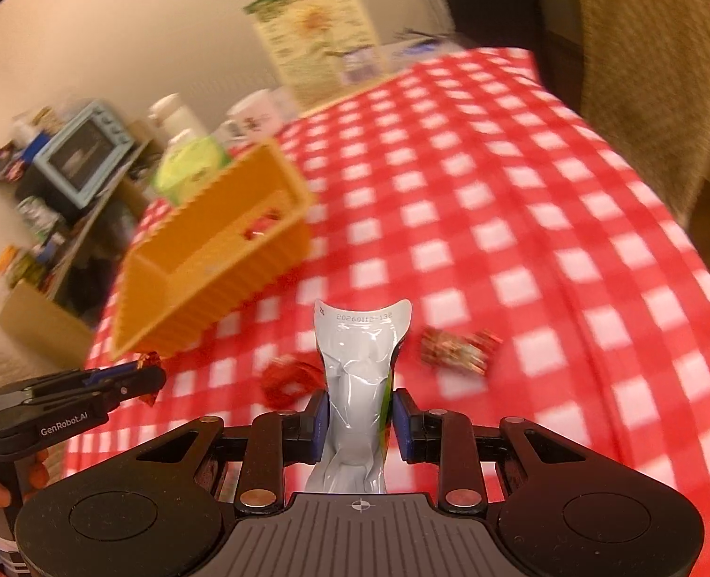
- In terms of distance from the camera, does the spot at pixel (99, 279) exceed the spot at pixel (249, 264)? Answer yes or no.
- Yes.
- How far away from the viewer does the spot at pixel (454, 548) sit?
- 1.6 in.
- camera to the spot at pixel (551, 453) distance pls
- 2.8 in.
- Nearer to camera: the spot at pixel (240, 307), or the spot at pixel (108, 217)?
- The spot at pixel (240, 307).
- Where along the depth axis is the spot at pixel (352, 442), counting from the camera?
- 4.7 in.
- What distance is there between the spot at pixel (551, 453) and the spot at pixel (108, 217)?
- 61.3 in.
